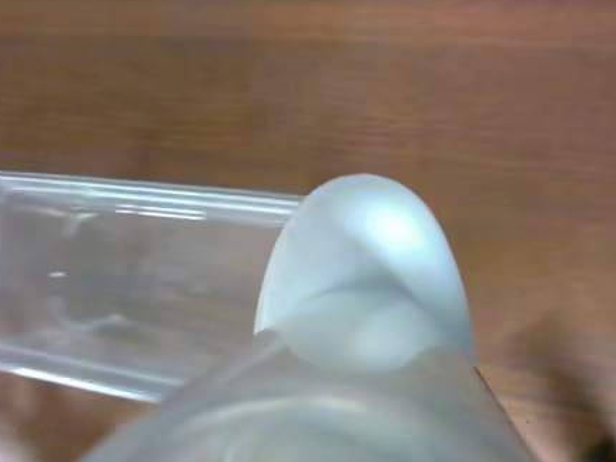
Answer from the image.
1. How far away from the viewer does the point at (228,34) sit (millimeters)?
416 mm
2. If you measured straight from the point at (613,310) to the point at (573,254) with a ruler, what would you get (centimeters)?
4.5 cm
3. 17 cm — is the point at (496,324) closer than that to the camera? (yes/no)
No
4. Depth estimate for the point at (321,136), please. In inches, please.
14.9 in
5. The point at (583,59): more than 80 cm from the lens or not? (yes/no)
No
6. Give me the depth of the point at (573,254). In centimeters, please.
31.6 cm
